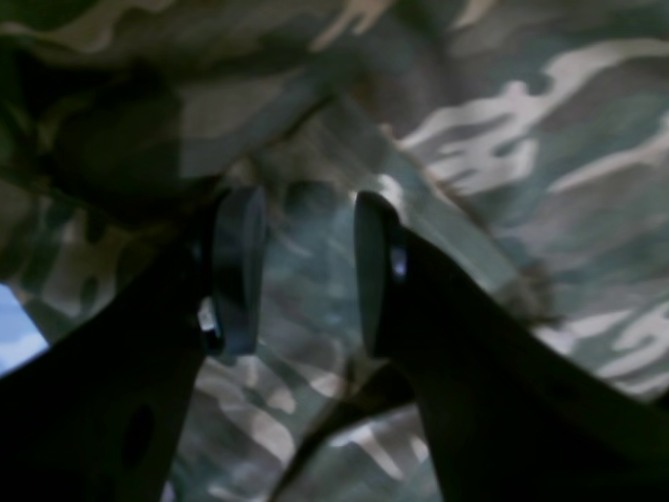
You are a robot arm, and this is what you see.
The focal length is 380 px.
larger camera distance point (444, 150) or point (133, 26): Point (444, 150).
range to point (414, 102): 0.13m.
point (362, 68) observed depth: 0.12m.
point (571, 52) depth value: 0.13m.
camera-to-point (180, 63) distance: 0.10m.
point (627, 69) camera depth: 0.13m.
straight-line distance point (627, 69) to point (133, 26): 0.16m.
